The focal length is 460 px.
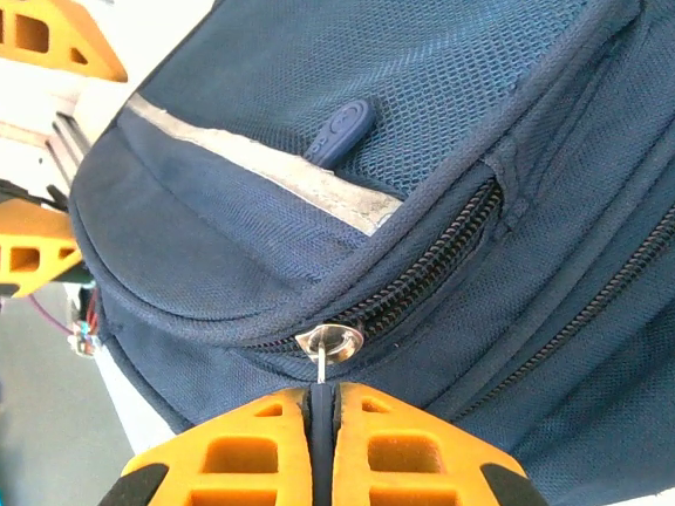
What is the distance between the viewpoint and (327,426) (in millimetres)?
79

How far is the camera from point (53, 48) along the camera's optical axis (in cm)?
14.4

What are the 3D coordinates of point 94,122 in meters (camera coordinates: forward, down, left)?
(0.561, -0.164, 0.306)

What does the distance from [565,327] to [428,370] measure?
0.136 ft

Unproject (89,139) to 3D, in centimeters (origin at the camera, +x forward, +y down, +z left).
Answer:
(56.7, -14.3, 31.4)

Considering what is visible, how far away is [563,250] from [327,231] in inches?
2.39

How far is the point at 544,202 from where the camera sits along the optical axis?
0.116 m

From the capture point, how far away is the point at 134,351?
165 mm

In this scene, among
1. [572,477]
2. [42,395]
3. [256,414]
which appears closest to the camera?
[256,414]

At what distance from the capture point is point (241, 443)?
72mm

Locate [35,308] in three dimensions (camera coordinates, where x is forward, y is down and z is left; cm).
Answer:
(59.5, 7.4, 40.1)

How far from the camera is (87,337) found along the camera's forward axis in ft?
1.492

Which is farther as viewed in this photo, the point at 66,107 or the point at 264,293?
the point at 66,107

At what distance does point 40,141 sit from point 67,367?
34.8cm

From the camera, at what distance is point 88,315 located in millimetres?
450

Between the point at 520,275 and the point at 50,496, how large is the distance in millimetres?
574

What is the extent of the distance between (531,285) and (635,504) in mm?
112

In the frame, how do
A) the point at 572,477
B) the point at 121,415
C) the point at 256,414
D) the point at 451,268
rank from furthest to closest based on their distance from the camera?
the point at 121,415, the point at 572,477, the point at 451,268, the point at 256,414

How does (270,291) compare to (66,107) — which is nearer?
(270,291)

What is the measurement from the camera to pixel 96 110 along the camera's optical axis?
0.564 metres

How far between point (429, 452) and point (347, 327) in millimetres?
33

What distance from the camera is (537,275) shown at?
117 mm

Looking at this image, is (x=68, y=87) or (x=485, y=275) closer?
(x=485, y=275)
